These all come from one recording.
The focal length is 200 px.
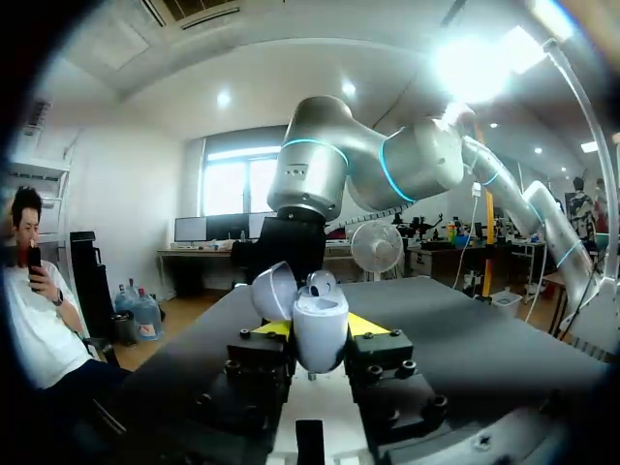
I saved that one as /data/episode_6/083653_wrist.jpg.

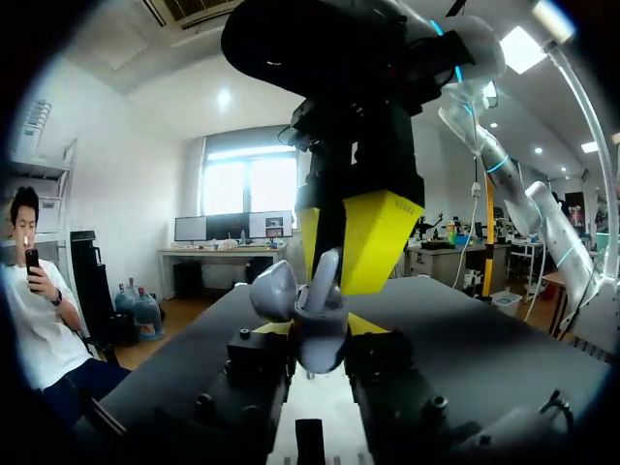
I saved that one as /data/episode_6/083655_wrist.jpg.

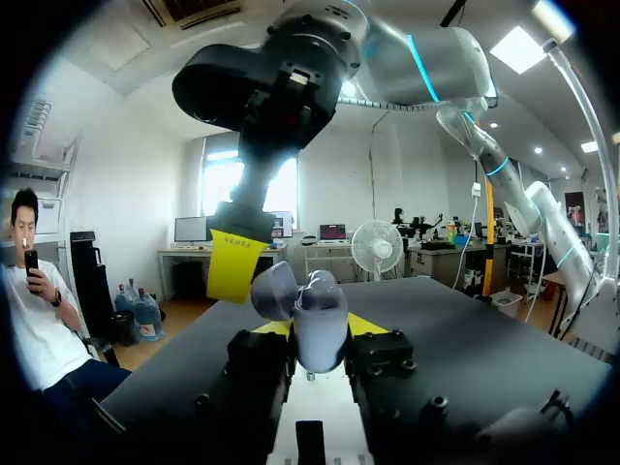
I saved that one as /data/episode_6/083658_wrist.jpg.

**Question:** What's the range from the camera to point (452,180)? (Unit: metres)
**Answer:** 2.73

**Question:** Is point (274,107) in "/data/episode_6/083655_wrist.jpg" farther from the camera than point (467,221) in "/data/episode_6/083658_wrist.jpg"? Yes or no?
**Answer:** no

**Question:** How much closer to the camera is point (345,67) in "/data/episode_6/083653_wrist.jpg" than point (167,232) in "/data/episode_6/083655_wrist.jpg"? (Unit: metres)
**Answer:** 0.78

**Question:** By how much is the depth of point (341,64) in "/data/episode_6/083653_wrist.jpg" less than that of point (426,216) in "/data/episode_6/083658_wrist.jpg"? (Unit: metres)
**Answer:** 1.25

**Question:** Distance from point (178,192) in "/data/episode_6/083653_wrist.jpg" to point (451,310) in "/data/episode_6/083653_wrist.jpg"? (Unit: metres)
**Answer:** 3.52

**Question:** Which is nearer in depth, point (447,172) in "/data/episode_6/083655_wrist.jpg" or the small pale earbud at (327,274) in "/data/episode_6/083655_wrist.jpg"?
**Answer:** small pale earbud at (327,274) in "/data/episode_6/083655_wrist.jpg"

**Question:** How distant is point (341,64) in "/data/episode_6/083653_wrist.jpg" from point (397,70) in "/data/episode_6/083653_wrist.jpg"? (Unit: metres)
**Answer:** 0.64

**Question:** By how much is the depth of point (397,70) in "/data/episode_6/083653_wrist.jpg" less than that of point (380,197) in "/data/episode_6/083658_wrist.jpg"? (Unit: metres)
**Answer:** 1.27

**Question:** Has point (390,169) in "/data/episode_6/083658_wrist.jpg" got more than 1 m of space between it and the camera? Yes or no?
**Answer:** yes

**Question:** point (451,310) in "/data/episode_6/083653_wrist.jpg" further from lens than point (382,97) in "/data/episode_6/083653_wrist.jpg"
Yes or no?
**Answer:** no

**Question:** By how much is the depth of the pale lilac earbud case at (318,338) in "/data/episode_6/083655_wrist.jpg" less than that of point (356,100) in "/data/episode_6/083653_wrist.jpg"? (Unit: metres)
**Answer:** 2.16

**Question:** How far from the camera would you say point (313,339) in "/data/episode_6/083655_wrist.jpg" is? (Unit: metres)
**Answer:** 0.07

